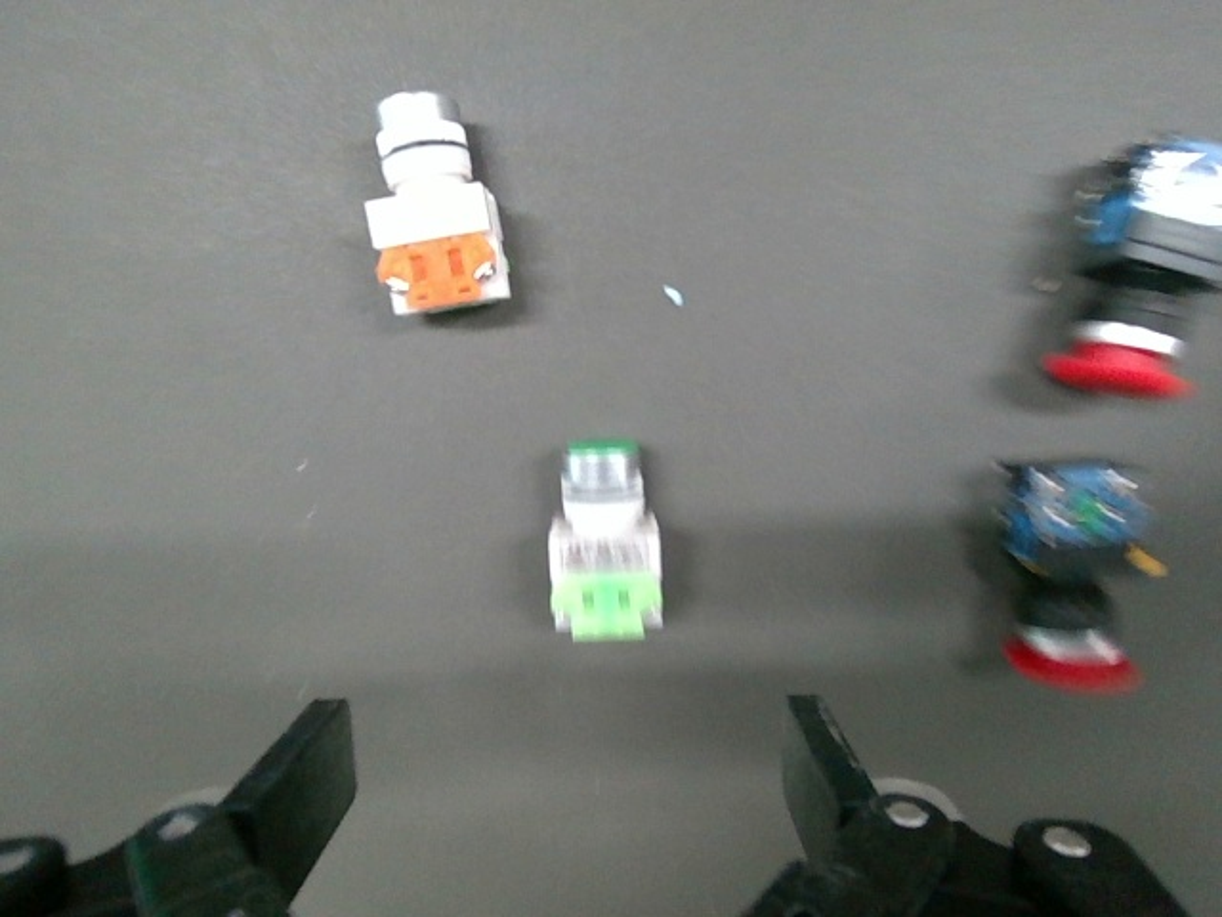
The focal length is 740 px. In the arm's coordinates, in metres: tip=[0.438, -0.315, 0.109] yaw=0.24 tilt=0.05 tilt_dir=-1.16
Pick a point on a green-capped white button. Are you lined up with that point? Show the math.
Green-capped white button: pixel (608, 545)
Going straight down, the gripper lands at: (583, 622)
Gap right in the picture ≈ 0.008 m
Gap up in the picture ≈ 0.026 m
Picture right, in the arm's axes = (cos(yaw), sin(yaw)) = (cos(0.24), sin(0.24)) = (0.971, 0.238)
Picture up, in the arm's axes = (-sin(yaw), cos(yaw)) = (-0.238, 0.971)
Move = gap right × picture right + gap up × picture up = 0.008 × (0.971, 0.238) + 0.026 × (-0.238, 0.971) = (0.002, 0.027) m
Target = tip + move = (0.438, -0.315) + (0.002, 0.027) = (0.440, -0.288) m
Distance to move = √(0.002² + 0.027²) = 0.027 m
Lined up (within 0.02 m)? 0.027 ≥ 0.02, so no
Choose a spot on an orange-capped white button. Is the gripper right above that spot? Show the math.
Orange-capped white button: pixel (438, 228)
Going straight down, the gripper lands at: (583, 622)
Gap right in the picture ≈ -0.041 m
Gap up in the picture ≈ 0.125 m
Picture right, in the arm's axes = (cos(yaw), sin(yaw)) = (cos(0.24), sin(0.24)) = (0.971, 0.238)
Picture up, in the arm's axes = (-sin(yaw), cos(yaw)) = (-0.238, 0.971)
Move = gap right × picture right + gap up × picture up = -0.041 × (0.971, 0.238) + 0.125 × (-0.238, 0.971) = (-0.070, 0.112) m
Target = tip + move = (0.438, -0.315) + (-0.070, 0.112) = (0.368, -0.203) m
Distance to move = √((-0.070)² + 0.112²) = 0.132 m
Lined up (within 0.02 m)? 0.132 ≥ 0.02, so no
